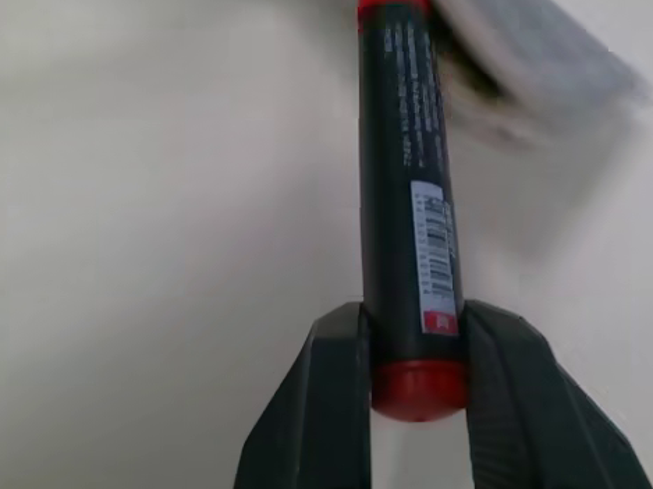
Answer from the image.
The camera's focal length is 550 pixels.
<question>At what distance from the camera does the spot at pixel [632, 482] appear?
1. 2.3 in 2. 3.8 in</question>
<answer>1</answer>
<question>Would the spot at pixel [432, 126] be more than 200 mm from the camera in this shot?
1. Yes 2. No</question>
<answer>2</answer>
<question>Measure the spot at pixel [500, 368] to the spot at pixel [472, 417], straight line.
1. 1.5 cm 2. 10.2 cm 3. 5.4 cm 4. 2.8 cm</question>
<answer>1</answer>
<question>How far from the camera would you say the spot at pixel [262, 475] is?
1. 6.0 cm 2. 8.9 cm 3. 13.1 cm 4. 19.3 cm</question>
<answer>1</answer>
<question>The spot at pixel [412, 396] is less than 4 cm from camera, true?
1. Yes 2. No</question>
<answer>2</answer>
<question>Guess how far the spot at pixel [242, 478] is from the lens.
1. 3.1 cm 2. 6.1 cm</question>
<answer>2</answer>
